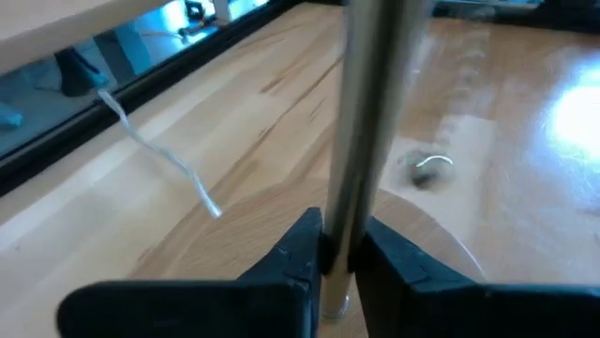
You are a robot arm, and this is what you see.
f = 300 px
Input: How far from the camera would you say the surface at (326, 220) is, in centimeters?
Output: Looks like 8.1 centimeters.
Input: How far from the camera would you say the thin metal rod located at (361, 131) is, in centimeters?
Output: Looks like 5.8 centimeters.
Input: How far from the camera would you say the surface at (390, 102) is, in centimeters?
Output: Looks like 5.4 centimeters.
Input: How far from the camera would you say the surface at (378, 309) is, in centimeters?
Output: Looks like 7.4 centimeters.
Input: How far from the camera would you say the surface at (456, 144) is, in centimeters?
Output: Looks like 24.3 centimeters.
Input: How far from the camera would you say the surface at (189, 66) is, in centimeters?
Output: Looks like 36.0 centimeters.
